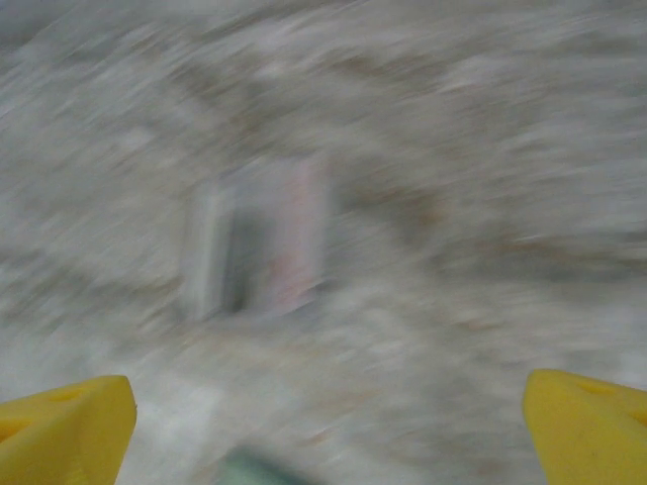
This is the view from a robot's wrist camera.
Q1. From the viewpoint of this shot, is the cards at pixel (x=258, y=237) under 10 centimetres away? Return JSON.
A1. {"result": false}

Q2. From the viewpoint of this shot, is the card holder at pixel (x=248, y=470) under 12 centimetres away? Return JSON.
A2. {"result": false}

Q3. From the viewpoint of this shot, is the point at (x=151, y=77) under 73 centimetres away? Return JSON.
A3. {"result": true}

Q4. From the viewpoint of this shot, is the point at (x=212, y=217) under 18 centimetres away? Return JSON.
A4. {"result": false}

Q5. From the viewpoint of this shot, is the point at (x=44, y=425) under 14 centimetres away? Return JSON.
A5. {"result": true}

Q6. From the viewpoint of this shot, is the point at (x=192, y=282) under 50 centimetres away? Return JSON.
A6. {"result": true}

